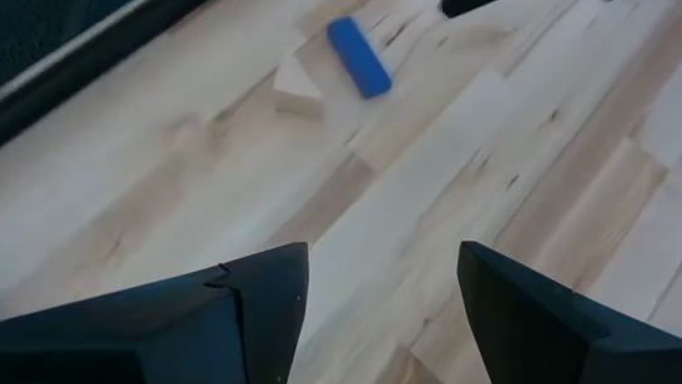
Give the depth of the point at (183, 72) relative to the camera.
a. 99 centimetres
b. 20 centimetres
c. 58 centimetres
d. 34 centimetres
d
Give the depth of the point at (266, 357) relative to the camera.
a. 4 centimetres
b. 2 centimetres
c. 1 centimetre
d. 7 centimetres
d
Give the depth of the point at (202, 48) relative to the camera.
a. 35 centimetres
b. 60 centimetres
a
Give the depth of the point at (333, 65) relative to the camera.
a. 74 centimetres
b. 36 centimetres
b
Give the depth of the point at (432, 297) relative to the camera.
a. 29 centimetres
b. 56 centimetres
c. 15 centimetres
a
Give the depth of the point at (635, 104) relative to the camera.
a. 36 centimetres
b. 51 centimetres
c. 25 centimetres
d. 73 centimetres
a
